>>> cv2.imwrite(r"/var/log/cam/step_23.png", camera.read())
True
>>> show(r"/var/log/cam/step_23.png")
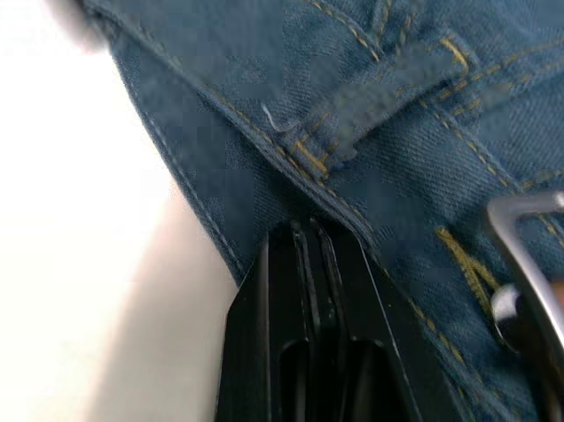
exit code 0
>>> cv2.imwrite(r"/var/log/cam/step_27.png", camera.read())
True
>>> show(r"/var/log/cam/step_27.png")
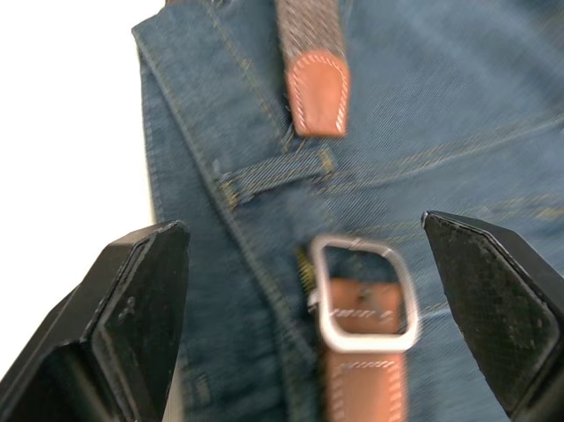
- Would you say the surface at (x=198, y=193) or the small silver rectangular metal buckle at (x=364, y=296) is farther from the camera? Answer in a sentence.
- The surface at (x=198, y=193) lies farther out.
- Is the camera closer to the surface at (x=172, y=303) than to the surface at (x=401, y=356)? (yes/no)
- yes
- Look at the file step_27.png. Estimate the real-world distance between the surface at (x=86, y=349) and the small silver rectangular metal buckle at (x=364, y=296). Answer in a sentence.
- My estimate is 9.3 cm.
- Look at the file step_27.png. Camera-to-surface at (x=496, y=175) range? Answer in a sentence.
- It's 18.5 cm away.
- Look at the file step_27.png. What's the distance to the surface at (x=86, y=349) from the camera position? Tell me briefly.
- About 5.4 cm from the camera.
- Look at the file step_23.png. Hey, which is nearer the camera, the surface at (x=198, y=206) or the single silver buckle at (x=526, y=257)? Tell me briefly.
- Closer: the single silver buckle at (x=526, y=257)
